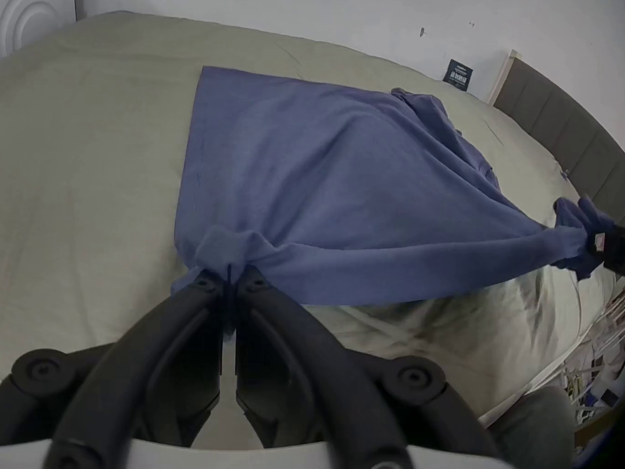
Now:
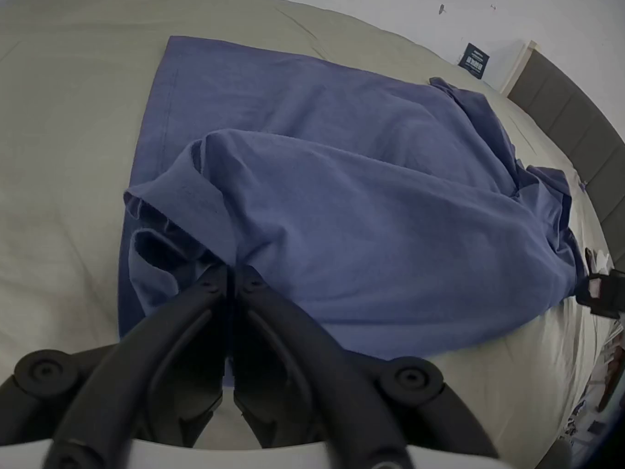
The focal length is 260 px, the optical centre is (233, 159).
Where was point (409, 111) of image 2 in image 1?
[355, 107]
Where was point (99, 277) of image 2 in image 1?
[179, 163]
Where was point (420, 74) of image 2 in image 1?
[384, 85]
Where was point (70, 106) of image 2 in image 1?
[151, 101]
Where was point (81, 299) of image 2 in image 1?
[170, 170]
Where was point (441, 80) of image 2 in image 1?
[399, 89]
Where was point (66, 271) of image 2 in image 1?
[162, 161]
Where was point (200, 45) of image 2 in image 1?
[221, 72]
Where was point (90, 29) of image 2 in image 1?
[147, 59]
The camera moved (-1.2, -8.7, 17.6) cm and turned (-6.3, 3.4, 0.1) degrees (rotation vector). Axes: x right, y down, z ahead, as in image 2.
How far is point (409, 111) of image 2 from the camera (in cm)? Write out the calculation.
Same point in image 1: (355, 107)
Lens distortion: too large to triangulate
Depth ≈ 26.4 cm
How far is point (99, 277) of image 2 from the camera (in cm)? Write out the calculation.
Same point in image 1: (179, 163)
Lens distortion: too large to triangulate
Depth ≈ 11.1 cm
